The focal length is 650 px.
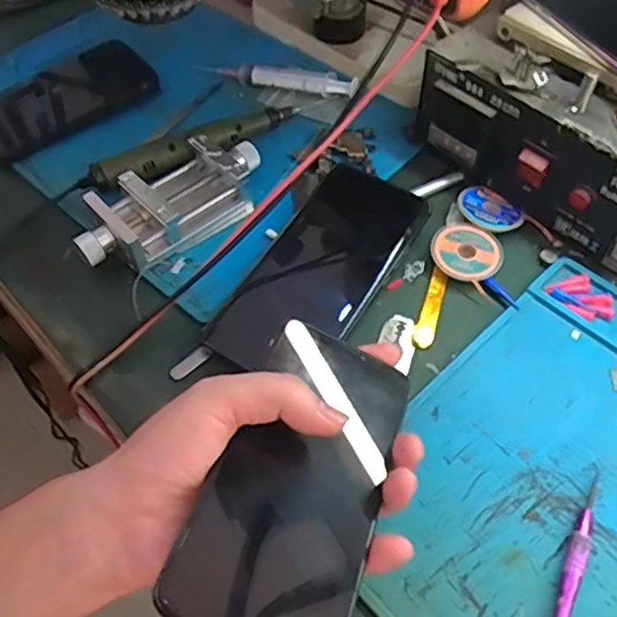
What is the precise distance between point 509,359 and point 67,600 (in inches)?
10.38

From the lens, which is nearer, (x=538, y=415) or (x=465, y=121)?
(x=538, y=415)

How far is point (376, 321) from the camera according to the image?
40.1 centimetres

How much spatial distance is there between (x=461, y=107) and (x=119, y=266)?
24.7cm

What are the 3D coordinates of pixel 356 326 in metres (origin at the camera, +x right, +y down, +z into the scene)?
(0.029, 0.011, 0.394)

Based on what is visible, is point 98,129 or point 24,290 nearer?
point 24,290

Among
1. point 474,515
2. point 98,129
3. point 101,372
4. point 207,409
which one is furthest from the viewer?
point 98,129

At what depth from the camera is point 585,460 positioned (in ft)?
1.132

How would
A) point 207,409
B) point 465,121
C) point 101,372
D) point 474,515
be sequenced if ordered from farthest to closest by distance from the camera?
1. point 465,121
2. point 101,372
3. point 474,515
4. point 207,409

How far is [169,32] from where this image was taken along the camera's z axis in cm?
54.8

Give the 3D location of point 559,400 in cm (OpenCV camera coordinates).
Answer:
(14.2, 5.2, 36.6)

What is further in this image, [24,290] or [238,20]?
[238,20]

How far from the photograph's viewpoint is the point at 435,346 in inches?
15.52

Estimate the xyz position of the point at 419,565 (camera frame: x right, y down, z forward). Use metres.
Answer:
(0.054, 0.125, 0.316)

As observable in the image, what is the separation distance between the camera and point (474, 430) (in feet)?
1.170

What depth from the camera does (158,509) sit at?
0.880ft

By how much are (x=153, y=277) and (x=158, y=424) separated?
0.167 m

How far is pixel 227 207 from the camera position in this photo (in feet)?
1.463

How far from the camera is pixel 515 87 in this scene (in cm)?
39.3

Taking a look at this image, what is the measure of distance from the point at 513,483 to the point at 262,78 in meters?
0.358

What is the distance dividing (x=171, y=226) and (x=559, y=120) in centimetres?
24.7

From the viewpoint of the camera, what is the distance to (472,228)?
1.416 ft

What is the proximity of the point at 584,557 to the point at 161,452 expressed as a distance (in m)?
0.205
